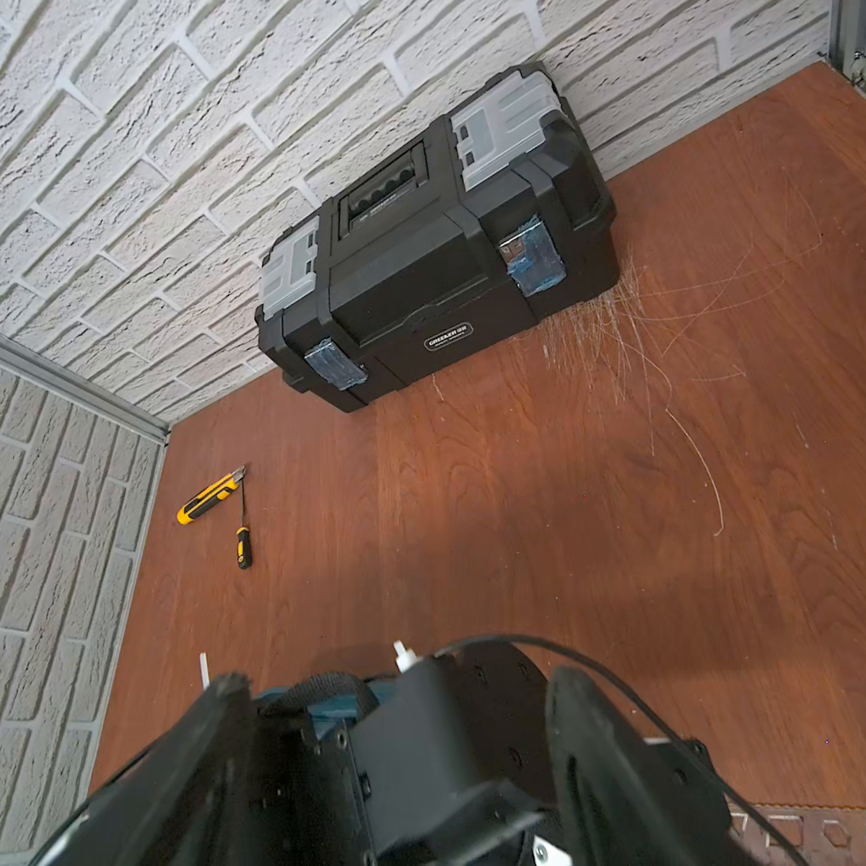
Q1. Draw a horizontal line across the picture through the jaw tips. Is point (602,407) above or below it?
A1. above

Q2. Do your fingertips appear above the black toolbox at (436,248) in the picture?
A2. no

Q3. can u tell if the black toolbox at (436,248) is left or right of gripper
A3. right

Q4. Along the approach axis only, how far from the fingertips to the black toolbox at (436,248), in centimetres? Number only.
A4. 43.0

